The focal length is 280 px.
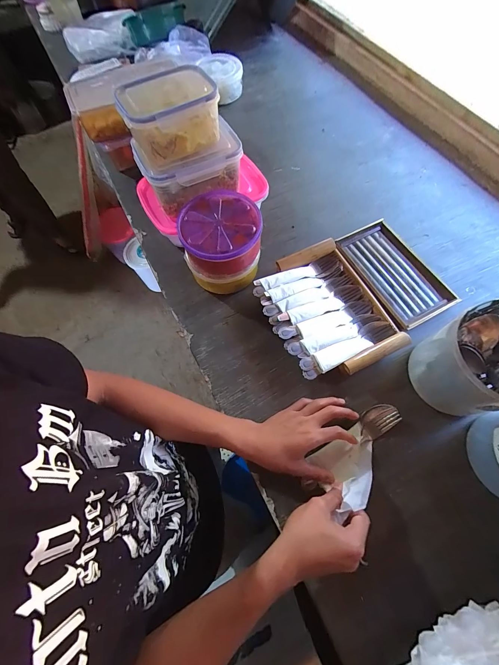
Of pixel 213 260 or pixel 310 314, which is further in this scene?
pixel 310 314

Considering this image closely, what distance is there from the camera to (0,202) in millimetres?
1655

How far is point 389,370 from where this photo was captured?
0.480 metres

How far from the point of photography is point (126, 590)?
243mm

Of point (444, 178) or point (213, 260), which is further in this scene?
point (444, 178)

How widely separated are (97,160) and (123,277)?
2.183 ft

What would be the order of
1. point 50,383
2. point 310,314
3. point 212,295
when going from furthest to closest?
point 212,295 > point 310,314 > point 50,383

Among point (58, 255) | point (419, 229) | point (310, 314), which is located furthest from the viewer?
point (58, 255)

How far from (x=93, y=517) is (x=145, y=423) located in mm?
161

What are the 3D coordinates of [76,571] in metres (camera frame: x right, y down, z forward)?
(-0.126, 0.174, 0.203)

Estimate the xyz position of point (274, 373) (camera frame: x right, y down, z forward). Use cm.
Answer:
(4.3, 7.2, 48.8)

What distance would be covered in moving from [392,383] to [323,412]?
5.65 inches

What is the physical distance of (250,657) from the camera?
0.486 m

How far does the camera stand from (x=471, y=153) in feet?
2.163

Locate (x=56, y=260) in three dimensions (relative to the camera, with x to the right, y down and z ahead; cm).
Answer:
(-121.9, -45.1, 177.0)

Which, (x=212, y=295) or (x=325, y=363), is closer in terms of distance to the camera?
(x=325, y=363)

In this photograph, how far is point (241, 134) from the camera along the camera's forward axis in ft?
2.280

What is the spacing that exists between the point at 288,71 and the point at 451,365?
0.957 metres

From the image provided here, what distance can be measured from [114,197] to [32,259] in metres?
0.791

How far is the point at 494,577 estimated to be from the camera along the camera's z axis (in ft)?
1.229

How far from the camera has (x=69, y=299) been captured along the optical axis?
171.4 cm

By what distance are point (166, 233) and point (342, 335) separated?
379mm

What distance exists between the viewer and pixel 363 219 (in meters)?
0.622
